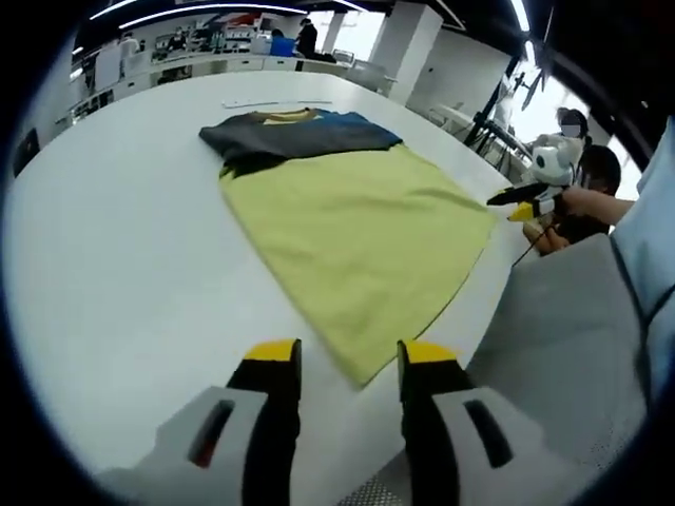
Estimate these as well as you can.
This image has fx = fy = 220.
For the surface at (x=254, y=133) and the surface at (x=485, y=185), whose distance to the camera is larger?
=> the surface at (x=485, y=185)
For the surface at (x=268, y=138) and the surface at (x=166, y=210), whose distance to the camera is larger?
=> the surface at (x=268, y=138)
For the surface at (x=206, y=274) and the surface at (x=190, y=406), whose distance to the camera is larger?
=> the surface at (x=206, y=274)
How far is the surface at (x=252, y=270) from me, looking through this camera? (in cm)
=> 15.9 centimeters
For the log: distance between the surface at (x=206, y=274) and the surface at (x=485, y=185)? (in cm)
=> 56.6 centimeters
